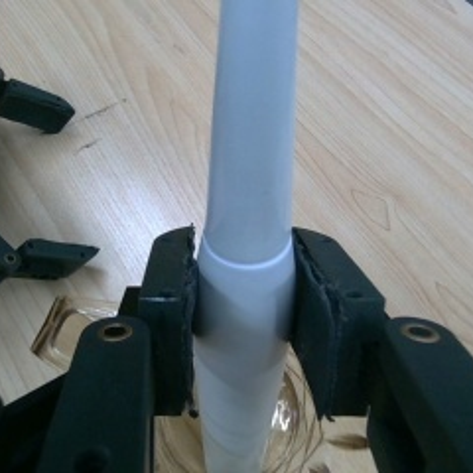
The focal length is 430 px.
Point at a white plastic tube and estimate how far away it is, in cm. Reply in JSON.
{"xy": [247, 261], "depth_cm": 8.4}
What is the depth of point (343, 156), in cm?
26.4
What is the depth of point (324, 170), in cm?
26.0
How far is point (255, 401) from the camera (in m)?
0.110
